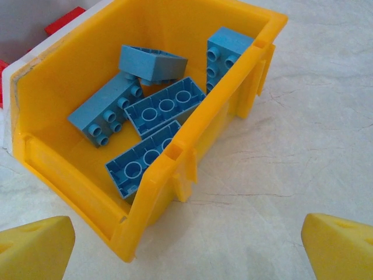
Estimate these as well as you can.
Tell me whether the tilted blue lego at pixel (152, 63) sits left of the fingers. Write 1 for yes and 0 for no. 1
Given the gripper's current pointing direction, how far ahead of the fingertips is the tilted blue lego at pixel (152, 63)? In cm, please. Around 11.0 centimeters.
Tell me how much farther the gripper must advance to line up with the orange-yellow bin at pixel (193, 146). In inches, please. Around 1.3 inches.
